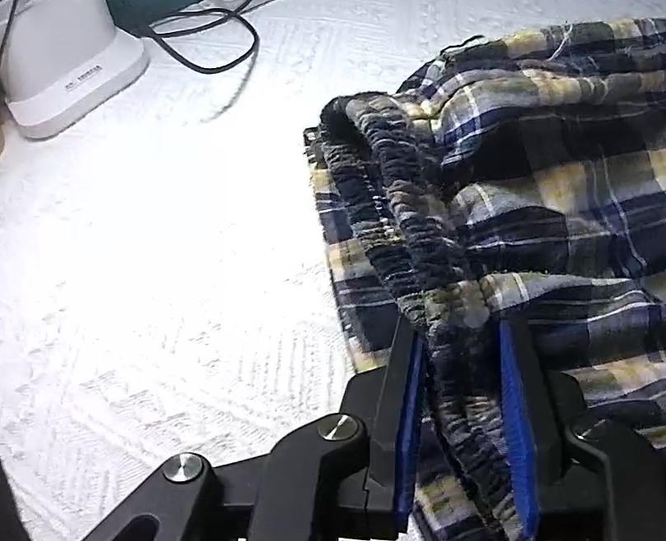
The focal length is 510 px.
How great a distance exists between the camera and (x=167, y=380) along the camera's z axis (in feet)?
0.561

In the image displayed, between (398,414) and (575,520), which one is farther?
(398,414)

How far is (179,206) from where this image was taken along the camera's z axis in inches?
8.64

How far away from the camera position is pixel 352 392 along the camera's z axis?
97mm

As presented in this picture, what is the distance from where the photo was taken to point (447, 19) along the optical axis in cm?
28.7

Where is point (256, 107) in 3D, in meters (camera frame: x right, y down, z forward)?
(-0.043, -0.084, 0.255)

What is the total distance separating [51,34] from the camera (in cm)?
26.7

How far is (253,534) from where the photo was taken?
0.206 feet

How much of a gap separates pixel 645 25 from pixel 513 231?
10.5cm

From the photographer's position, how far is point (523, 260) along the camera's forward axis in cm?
11.9

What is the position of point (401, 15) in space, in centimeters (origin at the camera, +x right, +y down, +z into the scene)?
(3.9, -16.6, 29.8)

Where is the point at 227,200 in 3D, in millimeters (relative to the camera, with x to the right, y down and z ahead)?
(-47, -29, 218)

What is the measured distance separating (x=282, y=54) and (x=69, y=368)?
212mm

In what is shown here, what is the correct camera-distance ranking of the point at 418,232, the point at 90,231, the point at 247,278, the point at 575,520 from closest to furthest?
the point at 575,520
the point at 418,232
the point at 247,278
the point at 90,231

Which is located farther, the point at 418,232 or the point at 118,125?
the point at 118,125

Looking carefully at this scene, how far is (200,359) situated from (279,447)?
10.2cm

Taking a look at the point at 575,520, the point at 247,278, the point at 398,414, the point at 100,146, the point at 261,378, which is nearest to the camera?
the point at 575,520

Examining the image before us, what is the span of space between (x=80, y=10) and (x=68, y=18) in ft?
0.035

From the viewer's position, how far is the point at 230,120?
252 millimetres

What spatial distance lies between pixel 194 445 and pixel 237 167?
127 mm

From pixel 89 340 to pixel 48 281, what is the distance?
4.4 centimetres

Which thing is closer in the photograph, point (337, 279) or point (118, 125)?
point (337, 279)

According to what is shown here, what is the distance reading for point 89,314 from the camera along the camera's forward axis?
191 mm
